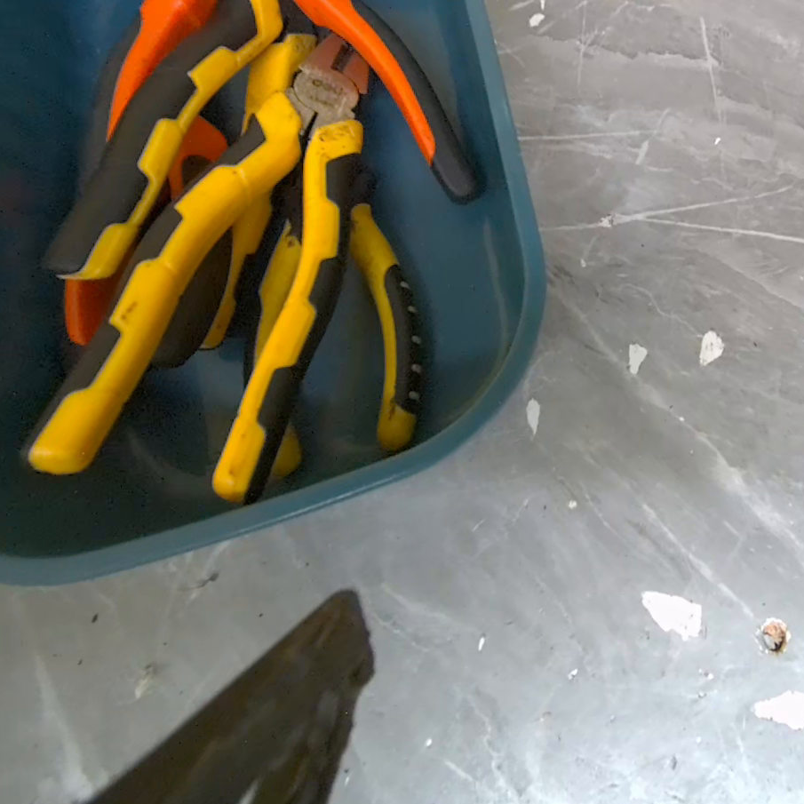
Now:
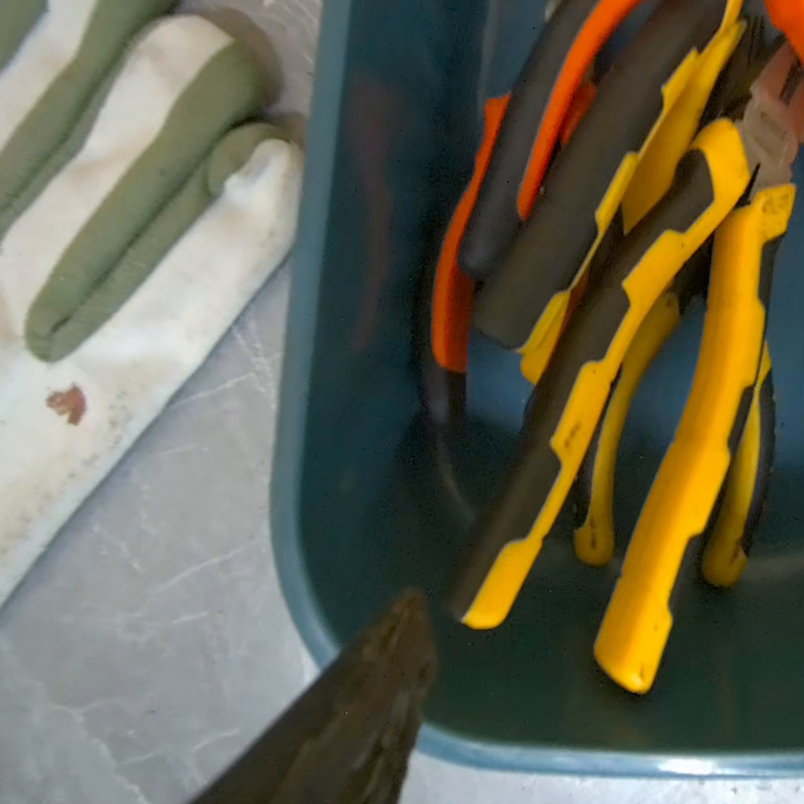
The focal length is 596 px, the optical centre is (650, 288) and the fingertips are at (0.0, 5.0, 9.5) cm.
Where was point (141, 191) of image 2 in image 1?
out of view
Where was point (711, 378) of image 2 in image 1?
[293, 260]
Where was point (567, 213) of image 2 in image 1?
[115, 172]
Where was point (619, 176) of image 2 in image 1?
[158, 136]
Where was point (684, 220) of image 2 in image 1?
[236, 157]
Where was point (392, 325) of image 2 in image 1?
[15, 320]
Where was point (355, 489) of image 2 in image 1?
out of view
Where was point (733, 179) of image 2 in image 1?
[283, 123]
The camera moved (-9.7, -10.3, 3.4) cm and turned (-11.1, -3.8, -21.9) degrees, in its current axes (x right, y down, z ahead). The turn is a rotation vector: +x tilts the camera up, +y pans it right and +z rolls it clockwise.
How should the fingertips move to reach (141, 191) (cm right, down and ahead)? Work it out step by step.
In image 1: out of view, so can't triangulate
Estimated depth ≈ 16.0 cm
Right of the camera ≈ -13.7 cm
Down from the camera ≈ -2.4 cm
Offset = (right, down, depth) − fingertips = (-13.7, -2.4, 16.0) − (0.0, 5.0, 9.5) = (-13.7, -7.4, 6.5) cm
Between the fingers? no
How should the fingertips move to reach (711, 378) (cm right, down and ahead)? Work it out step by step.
In image 1: (293, 260)
Lens distortion: small
Corrected for the turn = (293, 260) rotated by (11.1, 3.8, 21.9) degrees = (386, 20)
Parallax in y = 20 − 378 = -358 px
Pixels from centre = 20 − 288 = -268 px
Depth = (focal length × move down − pixels from centre × move ahead) / parallax = (596 × (-10.3) − (-268) × 3.4) / (-358) = (-6138.8 − (-911.2)) / (-358) = -5227.6 / (-358) = 14.6 cm
Right of the camera = (x − centre x) × depth / focal length = (711 − 650) × 14.6 / 596 = 1.5 cm
Down from the camera = (y − centre y) × depth / focal length = (378 − 288) × 14.6 / 596 = 2.2 cm
Offset = (right, down, depth) − fingertips = (1.5, 2.2, 14.6) − (0.0, 5.0, 9.5) = (1.5, -2.8, 5.1) cm
Between the fingers? no
